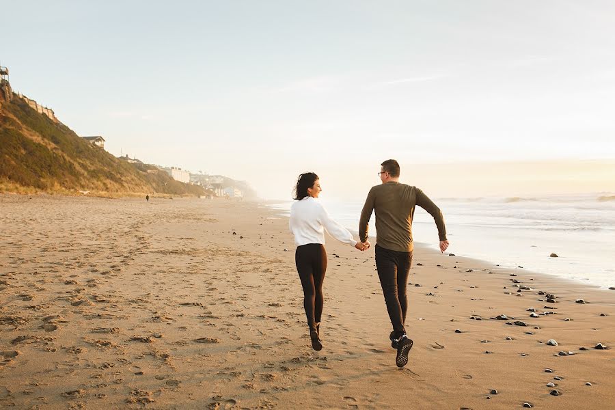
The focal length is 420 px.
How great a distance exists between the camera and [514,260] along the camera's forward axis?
47.1ft

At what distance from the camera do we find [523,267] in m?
12.7

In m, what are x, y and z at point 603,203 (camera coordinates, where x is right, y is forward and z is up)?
(44.25, 62.94, 0.15)

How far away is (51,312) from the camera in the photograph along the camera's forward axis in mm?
6652

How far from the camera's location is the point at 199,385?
4387 millimetres

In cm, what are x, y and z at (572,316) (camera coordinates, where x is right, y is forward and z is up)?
(466, 739, -195)

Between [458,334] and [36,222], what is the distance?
2196 centimetres

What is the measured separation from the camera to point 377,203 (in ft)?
18.6

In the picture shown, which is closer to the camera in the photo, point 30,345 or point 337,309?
point 30,345

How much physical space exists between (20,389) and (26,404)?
38 centimetres

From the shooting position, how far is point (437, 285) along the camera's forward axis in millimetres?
10180

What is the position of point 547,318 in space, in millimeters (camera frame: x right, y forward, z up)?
(4129, 7227, -1956)

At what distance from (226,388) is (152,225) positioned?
22.1 meters

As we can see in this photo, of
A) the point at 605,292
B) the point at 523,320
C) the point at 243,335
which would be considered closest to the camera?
the point at 243,335

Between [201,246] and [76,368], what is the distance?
37.2 feet

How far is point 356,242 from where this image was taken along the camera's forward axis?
5.89 metres

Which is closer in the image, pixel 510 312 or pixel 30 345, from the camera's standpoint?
pixel 30 345

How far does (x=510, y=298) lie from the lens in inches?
347

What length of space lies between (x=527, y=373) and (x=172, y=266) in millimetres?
8876

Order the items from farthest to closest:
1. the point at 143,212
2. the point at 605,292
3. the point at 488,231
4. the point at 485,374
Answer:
1. the point at 143,212
2. the point at 488,231
3. the point at 605,292
4. the point at 485,374

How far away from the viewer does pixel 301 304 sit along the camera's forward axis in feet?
26.1

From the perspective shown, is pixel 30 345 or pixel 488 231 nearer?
pixel 30 345

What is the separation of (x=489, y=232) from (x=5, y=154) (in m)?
69.9
